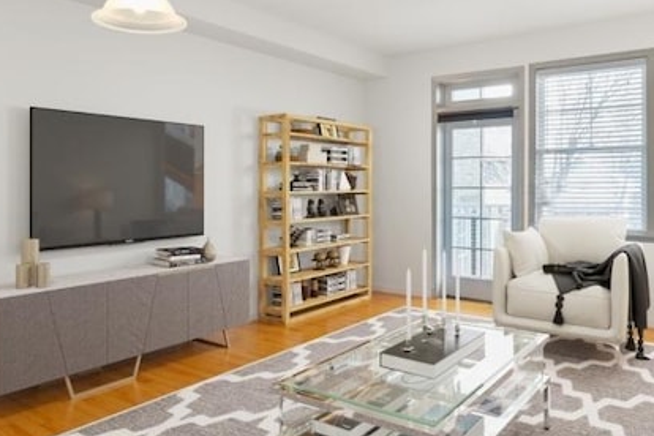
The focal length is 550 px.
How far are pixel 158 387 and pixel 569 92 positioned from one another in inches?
165

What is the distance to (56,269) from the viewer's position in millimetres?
3433

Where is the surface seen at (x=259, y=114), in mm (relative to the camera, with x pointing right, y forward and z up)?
(-598, 4872, 928)

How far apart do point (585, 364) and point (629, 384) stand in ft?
1.19

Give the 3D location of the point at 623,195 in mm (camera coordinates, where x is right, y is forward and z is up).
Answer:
(2564, 4719, 202)

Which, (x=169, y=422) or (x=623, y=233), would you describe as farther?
(x=623, y=233)

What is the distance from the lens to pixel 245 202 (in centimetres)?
479

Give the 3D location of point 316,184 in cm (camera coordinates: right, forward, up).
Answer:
(-9, 513, 32)

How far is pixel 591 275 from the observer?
3.74 m

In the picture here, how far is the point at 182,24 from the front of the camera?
2.36 meters

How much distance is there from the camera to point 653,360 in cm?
363

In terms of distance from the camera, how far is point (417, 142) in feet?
19.0

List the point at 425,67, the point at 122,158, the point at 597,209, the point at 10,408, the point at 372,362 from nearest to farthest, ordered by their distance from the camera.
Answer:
the point at 372,362
the point at 10,408
the point at 122,158
the point at 597,209
the point at 425,67

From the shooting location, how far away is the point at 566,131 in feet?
16.3

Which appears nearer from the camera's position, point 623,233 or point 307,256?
point 623,233

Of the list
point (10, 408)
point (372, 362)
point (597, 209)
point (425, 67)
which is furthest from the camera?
point (425, 67)

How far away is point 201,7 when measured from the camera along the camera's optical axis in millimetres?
3877

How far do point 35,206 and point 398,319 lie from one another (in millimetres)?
2941

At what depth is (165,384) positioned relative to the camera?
3.33 meters

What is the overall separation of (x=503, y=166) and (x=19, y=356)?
4339 mm

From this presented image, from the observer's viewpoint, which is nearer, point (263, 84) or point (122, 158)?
point (122, 158)

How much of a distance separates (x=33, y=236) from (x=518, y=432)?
285 centimetres

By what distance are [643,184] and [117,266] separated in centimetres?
424
